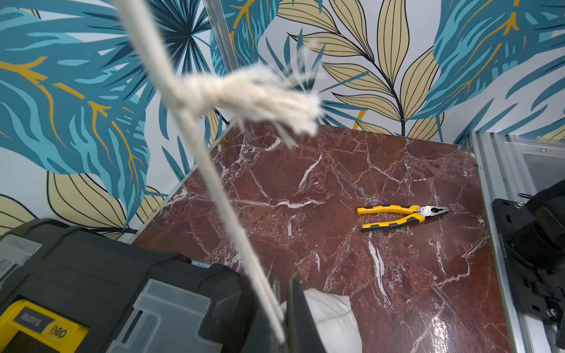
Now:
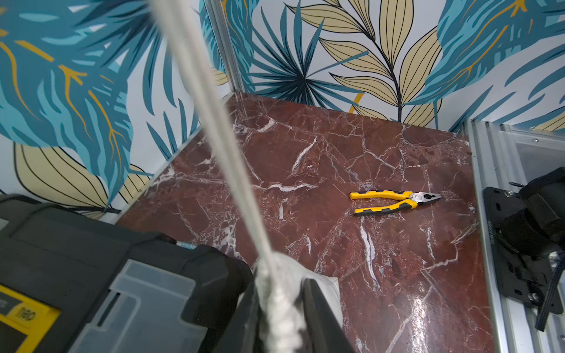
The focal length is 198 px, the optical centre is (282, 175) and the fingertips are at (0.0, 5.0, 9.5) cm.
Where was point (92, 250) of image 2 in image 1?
[116, 270]
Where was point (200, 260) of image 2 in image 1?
[215, 278]
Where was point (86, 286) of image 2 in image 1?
[111, 305]
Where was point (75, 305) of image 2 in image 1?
[102, 323]
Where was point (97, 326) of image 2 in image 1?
[122, 343]
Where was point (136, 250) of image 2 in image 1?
[156, 270]
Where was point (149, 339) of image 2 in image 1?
out of view
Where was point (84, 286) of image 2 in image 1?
[110, 304]
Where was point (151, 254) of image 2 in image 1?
[169, 273]
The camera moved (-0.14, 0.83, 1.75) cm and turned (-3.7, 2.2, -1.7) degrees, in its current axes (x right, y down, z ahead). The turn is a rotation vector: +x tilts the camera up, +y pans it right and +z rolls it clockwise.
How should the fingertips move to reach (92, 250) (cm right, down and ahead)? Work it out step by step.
Same point in image 1: (116, 270)
Lens distortion: small
With the camera's turn undone = (116, 270) rotated by (3.7, -2.2, 1.7) degrees = (105, 253)
Disparity in x = 105 - 92 = 13 px
Pixels from centre = 105 - 282 = -177 px
Depth = (focal length * move right - pixels from centre * move ahead) / disparity = (198 * (-0.14) - (-177) * 1.75) / 13 = (-27.72 - (-309.75)) / 13 = 282.03 / 13 = 21.7 cm
Right of the camera ≈ -20.9 cm
Down from the camera ≈ 7.7 cm
Offset = (right, down, depth) - fingertips = (-20.9, 7.7, 21.7) - (0.0, 5.0, 9.5) = (-20.9, 2.7, 12.2) cm
If I closed now, would that point be between the fingertips? no
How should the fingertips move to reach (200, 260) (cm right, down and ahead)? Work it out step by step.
Same point in image 1: (215, 278)
Lens distortion: small
With the camera's turn undone = (215, 278) rotated by (3.7, -2.2, 1.7) degrees = (206, 261)
Disparity in x = 206 - 200 = 6 px, too small to triangulate
Depth ≈ 20.7 cm
Right of the camera ≈ -8.5 cm
Down from the camera ≈ 8.3 cm
Offset = (right, down, depth) - fingertips = (-8.5, 8.3, 20.7) - (0.0, 5.0, 9.5) = (-8.5, 3.3, 11.2) cm
If I closed now, would that point be between the fingertips? no
